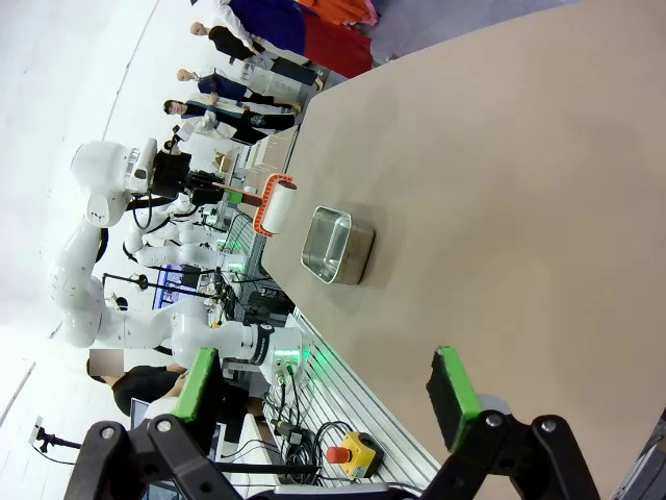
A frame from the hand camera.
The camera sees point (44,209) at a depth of 12.1ft.
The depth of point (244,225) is 8.5ft.
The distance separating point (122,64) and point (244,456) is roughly 14.9ft.
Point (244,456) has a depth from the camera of 4.0ft.
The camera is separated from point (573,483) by 0.2ft.
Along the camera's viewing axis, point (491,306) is 1.3ft out.
